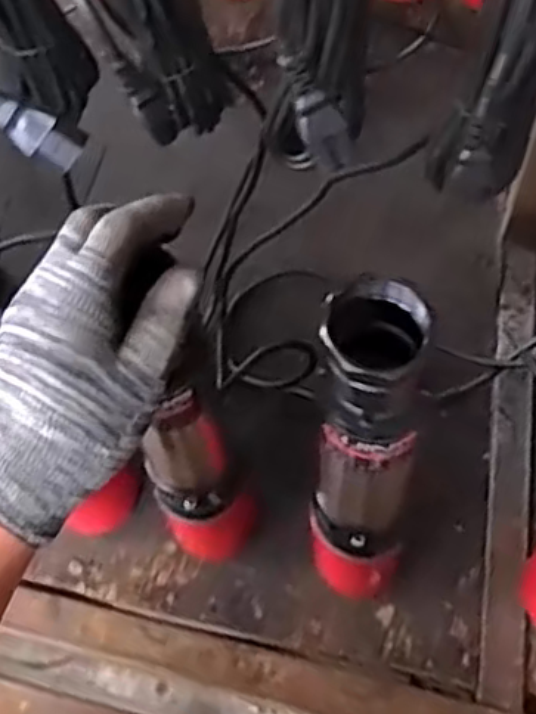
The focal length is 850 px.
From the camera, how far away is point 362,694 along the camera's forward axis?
2.575ft

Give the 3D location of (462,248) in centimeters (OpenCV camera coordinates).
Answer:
(22.1, -12.8, 96.9)

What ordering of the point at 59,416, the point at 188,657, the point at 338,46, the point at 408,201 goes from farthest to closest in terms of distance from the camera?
1. the point at 408,201
2. the point at 188,657
3. the point at 338,46
4. the point at 59,416

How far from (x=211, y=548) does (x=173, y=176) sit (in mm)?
459

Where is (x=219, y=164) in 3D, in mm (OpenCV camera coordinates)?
(-62, -249, 1062)

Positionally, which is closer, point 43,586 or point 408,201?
point 43,586

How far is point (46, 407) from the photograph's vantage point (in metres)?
0.400

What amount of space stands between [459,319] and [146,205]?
2.127ft

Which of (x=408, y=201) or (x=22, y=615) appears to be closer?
(x=22, y=615)

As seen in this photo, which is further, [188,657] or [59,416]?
[188,657]

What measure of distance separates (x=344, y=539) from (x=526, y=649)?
22.5 centimetres

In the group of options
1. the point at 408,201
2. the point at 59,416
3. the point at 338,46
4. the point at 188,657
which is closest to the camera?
the point at 59,416

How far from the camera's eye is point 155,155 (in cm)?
104.6

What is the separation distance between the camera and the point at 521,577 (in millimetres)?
807

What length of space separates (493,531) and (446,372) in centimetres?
15.0

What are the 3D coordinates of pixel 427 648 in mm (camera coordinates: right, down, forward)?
(132, 230, 793)

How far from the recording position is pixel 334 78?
510 millimetres

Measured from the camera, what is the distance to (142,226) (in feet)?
1.361

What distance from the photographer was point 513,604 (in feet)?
2.629

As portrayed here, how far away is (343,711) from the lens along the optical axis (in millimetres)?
788

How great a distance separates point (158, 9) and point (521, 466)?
552 mm

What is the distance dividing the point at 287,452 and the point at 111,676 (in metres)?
0.831

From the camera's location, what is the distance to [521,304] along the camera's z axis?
90.3cm
